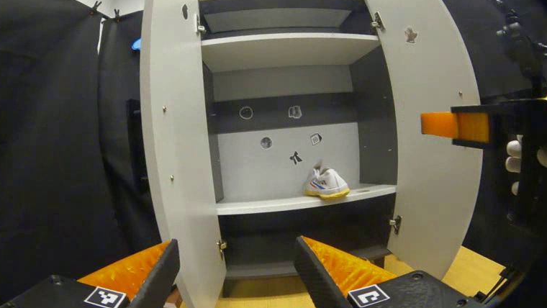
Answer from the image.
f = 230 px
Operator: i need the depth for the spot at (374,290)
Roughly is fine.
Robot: 8 cm.
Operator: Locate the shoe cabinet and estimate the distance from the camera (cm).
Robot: (286,49), 55 cm
